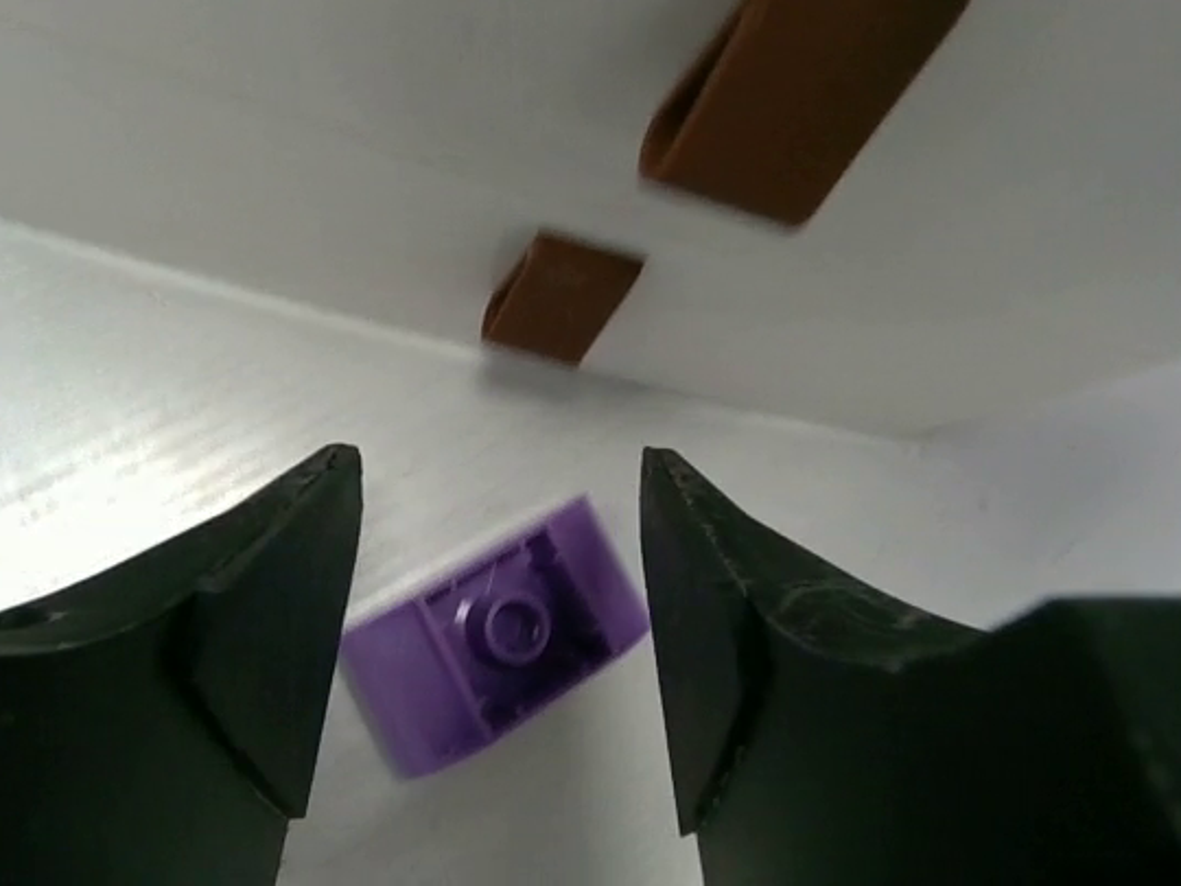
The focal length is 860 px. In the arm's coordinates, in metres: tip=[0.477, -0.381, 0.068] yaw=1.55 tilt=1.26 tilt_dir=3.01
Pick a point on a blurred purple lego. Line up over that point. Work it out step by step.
Blurred purple lego: at (495, 635)
Where the gripper would land: (438, 511)
Offset right in the picture ≈ 0.009 m
Offset up in the picture ≈ -0.027 m
Picture right, in the arm's axes = (cos(yaw), sin(yaw)) = (cos(1.55), sin(1.55)) = (0.021, 1.000)
Picture up, in the arm's axes = (-sin(yaw), cos(yaw)) = (-1.000, 0.021)
Move = offset right × picture right + offset up × picture up = 0.009 × (0.021, 1.000) + (-0.027) × (-1.000, 0.021) = (0.027, 0.008) m
New position = tip + move = (0.477, -0.381) + (0.027, 0.008) = (0.504, -0.373) m
Distance to move = √(0.027² + 0.008²) = 0.028 m
Lined up before moving (within 0.02 m)? 0.028 ≥ 0.02, so no
